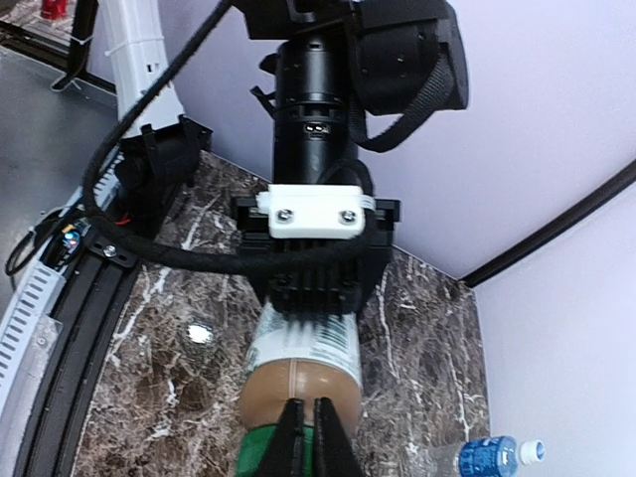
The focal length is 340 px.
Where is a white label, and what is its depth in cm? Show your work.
Position in the image: (330, 343)
Edge pixels: (254, 338), (358, 349)
Apparent size = sqrt((358 - 254)^2 + (349 - 338)^2) = 105 px
True size ≈ 4.1 cm
Distance = focal length * true size / apparent size = 340 * 4.1 / 105 = 13.3 cm
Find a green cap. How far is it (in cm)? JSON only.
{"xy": [254, 444], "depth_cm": 9.3}
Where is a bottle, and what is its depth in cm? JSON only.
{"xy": [308, 362], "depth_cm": 11.0}
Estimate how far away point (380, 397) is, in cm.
47.9
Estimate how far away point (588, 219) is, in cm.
58.2
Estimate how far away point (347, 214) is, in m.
0.130
